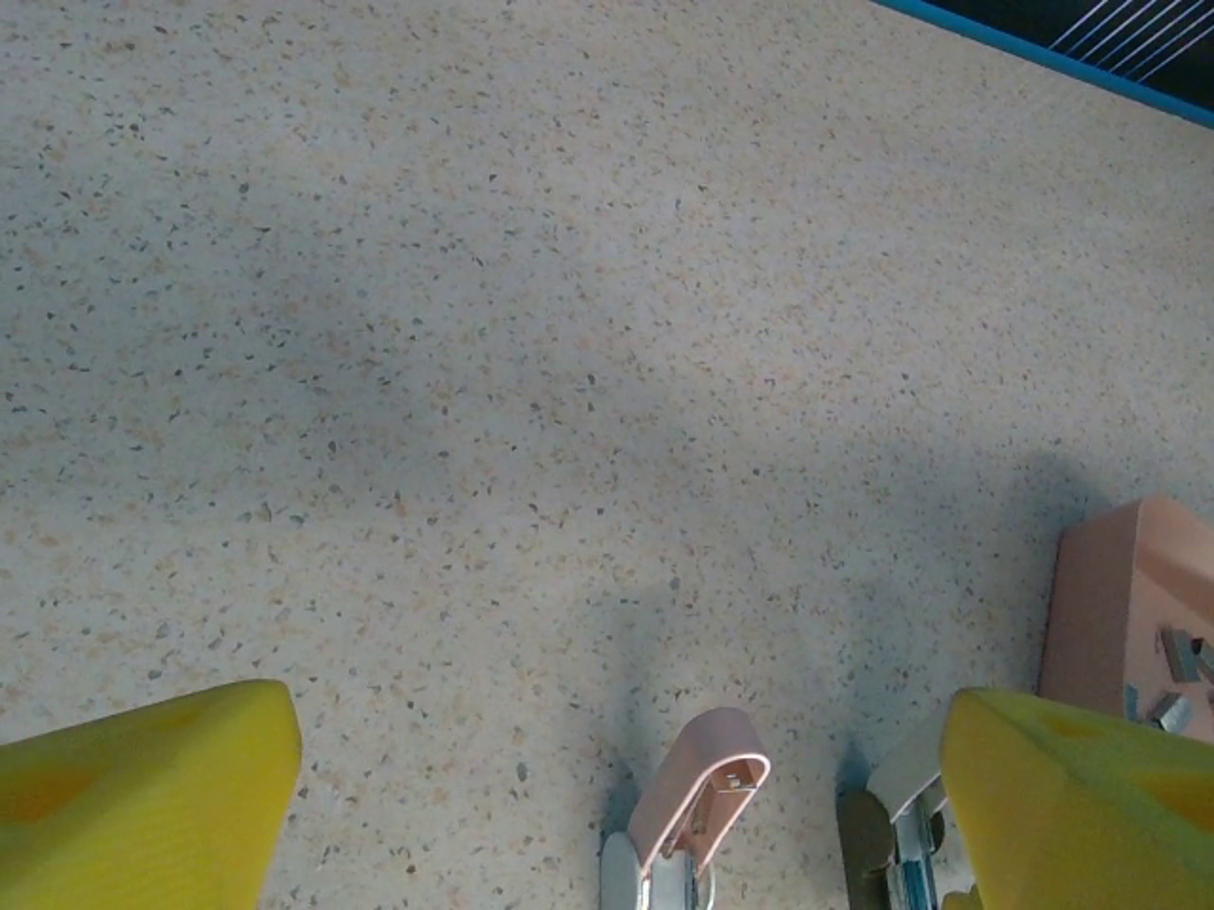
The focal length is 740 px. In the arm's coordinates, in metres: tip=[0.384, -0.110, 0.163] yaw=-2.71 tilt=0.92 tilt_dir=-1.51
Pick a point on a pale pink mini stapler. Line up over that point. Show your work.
Pale pink mini stapler: at (655, 867)
Where the gripper would land: (400, 727)
Error right in the picture ≈ 0.076 m
Error up in the picture ≈ -0.038 m
Picture right, in the arm's axes = (cos(yaw), sin(yaw)) = (cos(-2.71), sin(-2.71)) = (-0.908, -0.418)
Picture up, in the arm's axes = (-sin(yaw), cos(yaw)) = (0.418, -0.908)
Move = error right × picture right + error up × picture up = 0.076 × (-0.908, -0.418) + (-0.038) × (0.418, -0.908) = (-0.085, 0.003) m
Target = tip + move = (0.384, -0.110) + (-0.085, 0.003) = (0.299, -0.107) m
Length of the move = √((-0.085)² + 0.003²) = 0.085 m
Lined up before moving (within 0.02 m)? 0.085 ≥ 0.02, so no
